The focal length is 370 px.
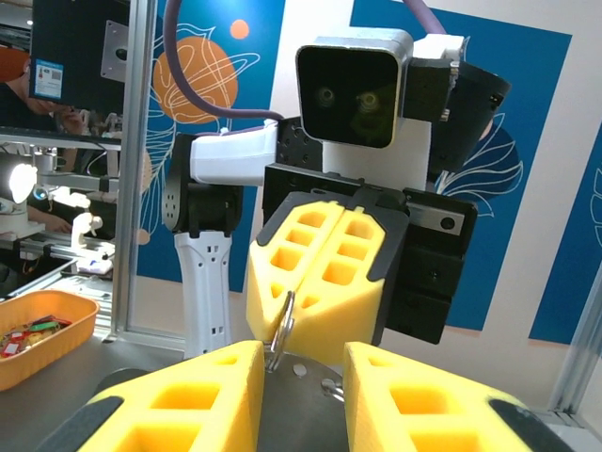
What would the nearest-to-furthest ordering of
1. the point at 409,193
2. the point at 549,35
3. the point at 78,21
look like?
the point at 409,193 < the point at 549,35 < the point at 78,21

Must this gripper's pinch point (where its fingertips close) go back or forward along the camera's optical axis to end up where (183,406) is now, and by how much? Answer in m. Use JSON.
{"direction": "back", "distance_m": 0.020}

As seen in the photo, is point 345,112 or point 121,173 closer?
point 345,112

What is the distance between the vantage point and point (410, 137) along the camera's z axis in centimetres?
16.3

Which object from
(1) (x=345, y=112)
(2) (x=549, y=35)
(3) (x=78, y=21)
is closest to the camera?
(1) (x=345, y=112)

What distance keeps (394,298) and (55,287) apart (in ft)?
3.30

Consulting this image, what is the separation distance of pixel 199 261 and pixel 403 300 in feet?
1.12

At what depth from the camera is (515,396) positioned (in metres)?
0.86

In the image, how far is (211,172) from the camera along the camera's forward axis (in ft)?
1.38

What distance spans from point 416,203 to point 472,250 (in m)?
0.68

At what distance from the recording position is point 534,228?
763mm

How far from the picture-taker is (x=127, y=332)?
791 mm

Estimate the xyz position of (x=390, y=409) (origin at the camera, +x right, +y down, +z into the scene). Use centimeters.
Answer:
(1.5, 3.1, 6.2)

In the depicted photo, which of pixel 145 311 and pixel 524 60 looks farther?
pixel 145 311

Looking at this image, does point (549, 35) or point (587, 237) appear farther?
point (587, 237)

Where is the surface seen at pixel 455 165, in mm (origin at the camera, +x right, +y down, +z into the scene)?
(94, -36, 221)

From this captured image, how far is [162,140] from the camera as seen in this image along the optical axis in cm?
72.9

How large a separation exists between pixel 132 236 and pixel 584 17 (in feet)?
3.14

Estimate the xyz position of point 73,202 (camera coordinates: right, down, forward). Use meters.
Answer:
(-0.693, -0.071, 1.128)

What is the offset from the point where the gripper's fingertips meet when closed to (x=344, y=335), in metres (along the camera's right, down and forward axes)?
(0.014, 0.002, 0.027)

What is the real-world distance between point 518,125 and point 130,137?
0.75 m

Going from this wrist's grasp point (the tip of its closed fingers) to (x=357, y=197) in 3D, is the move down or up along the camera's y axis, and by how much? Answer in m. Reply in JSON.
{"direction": "up", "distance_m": 0.046}

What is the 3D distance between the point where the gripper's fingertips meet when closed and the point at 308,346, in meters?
0.02

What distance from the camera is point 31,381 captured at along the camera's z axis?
0.61 meters

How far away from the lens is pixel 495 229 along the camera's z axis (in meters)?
0.76

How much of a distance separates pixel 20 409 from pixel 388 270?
2.216ft

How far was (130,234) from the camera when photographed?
2.470 feet
